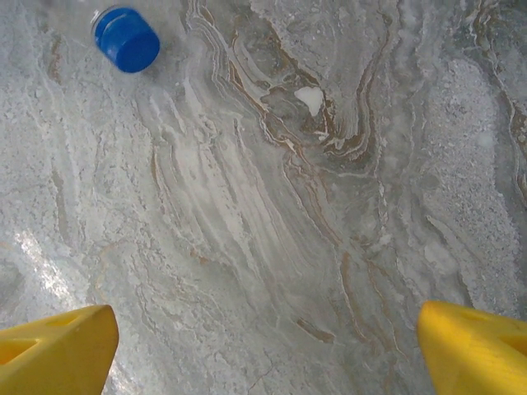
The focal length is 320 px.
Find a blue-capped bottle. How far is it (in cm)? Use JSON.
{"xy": [107, 24], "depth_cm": 18.9}
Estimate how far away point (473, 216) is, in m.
0.211
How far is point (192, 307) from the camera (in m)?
0.182
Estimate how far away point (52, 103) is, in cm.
20.0
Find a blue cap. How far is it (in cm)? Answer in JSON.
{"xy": [125, 37], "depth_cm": 18.5}
